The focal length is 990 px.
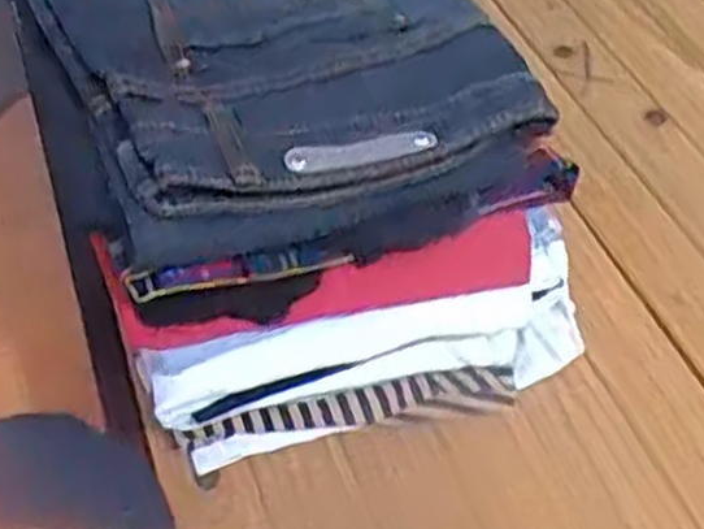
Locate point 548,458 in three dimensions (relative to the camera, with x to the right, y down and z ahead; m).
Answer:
(0.105, 0.103, 0.543)

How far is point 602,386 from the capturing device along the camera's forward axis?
22.16 inches

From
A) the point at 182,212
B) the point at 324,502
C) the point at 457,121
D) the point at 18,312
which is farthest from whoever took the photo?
the point at 18,312

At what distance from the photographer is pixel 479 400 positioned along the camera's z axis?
552 millimetres

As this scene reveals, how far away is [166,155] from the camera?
0.419m

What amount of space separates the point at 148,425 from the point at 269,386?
0.234ft

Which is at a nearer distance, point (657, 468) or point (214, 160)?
point (214, 160)

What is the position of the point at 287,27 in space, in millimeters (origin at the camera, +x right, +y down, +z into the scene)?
(-34, -125, 520)

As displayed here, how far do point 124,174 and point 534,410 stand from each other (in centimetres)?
26.3

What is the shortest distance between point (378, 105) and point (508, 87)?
6.2cm

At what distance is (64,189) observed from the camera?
448 mm

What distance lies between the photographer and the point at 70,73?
1.506ft

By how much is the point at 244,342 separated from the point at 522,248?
0.470 ft

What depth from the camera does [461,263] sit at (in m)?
0.487

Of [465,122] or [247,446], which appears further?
[247,446]

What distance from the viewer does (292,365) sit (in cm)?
48.7

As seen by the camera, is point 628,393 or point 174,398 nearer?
point 174,398

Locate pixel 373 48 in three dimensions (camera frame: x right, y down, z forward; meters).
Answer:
(0.011, -0.111, 0.507)

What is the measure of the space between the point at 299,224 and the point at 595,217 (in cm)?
24.2

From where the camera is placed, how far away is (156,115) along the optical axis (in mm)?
444

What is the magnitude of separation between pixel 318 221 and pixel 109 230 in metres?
0.093

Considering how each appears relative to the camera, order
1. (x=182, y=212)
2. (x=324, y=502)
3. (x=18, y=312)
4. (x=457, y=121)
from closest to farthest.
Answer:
1. (x=182, y=212)
2. (x=457, y=121)
3. (x=324, y=502)
4. (x=18, y=312)

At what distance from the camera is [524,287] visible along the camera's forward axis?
0.507 metres
